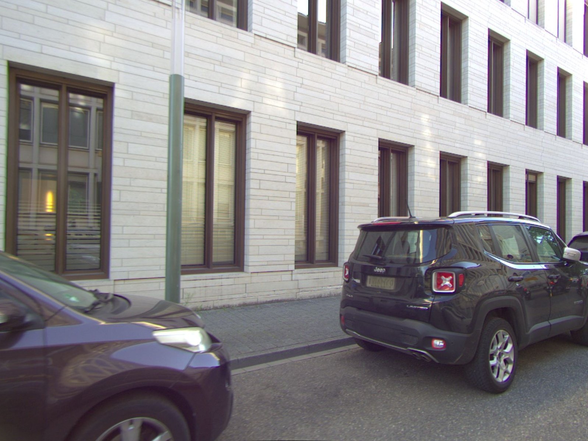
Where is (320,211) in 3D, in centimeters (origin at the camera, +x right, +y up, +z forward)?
(63, 21, 851)

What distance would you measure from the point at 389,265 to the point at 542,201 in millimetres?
12929

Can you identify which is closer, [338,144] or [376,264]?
[376,264]

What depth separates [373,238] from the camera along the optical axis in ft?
13.3

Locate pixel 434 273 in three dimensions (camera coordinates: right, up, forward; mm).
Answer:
(1346, -486, 3475)

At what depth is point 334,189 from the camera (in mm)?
8493

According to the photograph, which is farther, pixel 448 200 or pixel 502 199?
pixel 502 199

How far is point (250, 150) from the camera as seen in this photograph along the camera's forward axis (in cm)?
699

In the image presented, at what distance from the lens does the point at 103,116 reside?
5910 millimetres

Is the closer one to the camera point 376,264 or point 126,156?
point 376,264

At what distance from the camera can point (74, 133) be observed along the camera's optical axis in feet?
33.2

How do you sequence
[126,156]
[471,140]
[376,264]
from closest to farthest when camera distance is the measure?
[376,264]
[126,156]
[471,140]

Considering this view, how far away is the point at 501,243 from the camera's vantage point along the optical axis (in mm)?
3740

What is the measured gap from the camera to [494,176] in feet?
40.9

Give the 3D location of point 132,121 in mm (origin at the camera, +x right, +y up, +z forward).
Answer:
(-2614, 1544, 5866)

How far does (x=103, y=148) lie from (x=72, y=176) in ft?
18.7

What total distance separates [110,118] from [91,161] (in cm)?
539

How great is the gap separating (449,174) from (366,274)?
8.66 m

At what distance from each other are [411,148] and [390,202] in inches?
58.7

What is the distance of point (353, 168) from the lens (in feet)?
27.8

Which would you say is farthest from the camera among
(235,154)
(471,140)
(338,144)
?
(471,140)

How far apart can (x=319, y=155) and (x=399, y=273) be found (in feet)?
16.8

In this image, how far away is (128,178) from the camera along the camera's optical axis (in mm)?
5820
